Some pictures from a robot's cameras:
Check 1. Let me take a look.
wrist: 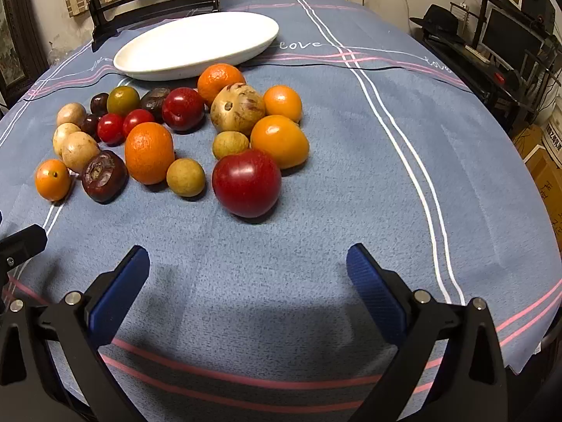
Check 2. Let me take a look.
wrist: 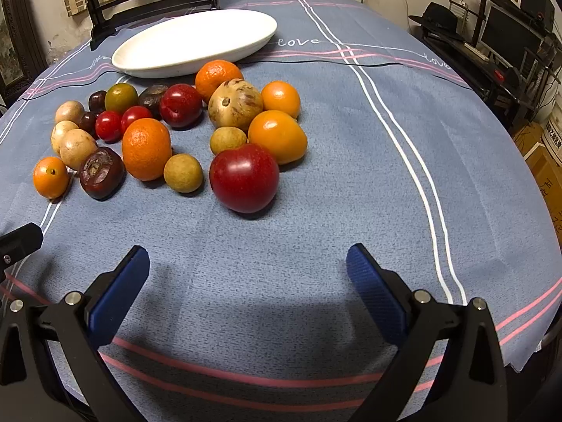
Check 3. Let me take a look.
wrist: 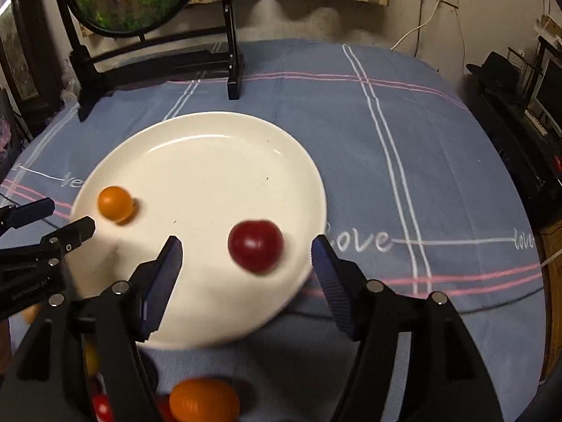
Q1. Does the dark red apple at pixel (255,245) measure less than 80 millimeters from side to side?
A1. Yes

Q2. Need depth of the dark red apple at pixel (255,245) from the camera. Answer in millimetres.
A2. 157 millimeters

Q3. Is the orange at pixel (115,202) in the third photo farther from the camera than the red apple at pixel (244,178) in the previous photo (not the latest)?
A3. Yes

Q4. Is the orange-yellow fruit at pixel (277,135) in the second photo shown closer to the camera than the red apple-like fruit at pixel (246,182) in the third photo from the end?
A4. No

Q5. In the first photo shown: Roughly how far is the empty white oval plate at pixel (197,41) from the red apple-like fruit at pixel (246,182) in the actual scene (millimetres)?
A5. 336 millimeters

